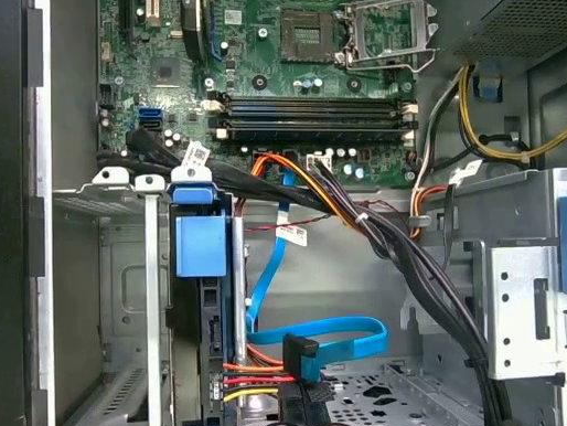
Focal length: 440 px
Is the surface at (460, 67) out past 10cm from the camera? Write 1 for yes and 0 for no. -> 1
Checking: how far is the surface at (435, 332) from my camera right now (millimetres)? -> It's about 304mm away.
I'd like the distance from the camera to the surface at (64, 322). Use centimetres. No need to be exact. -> Looks like 24cm.
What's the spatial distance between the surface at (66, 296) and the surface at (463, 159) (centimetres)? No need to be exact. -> I'd say 32cm.
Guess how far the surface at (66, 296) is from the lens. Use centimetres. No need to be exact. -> Around 25cm.
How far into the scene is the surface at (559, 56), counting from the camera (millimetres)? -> I'd estimate 344mm.
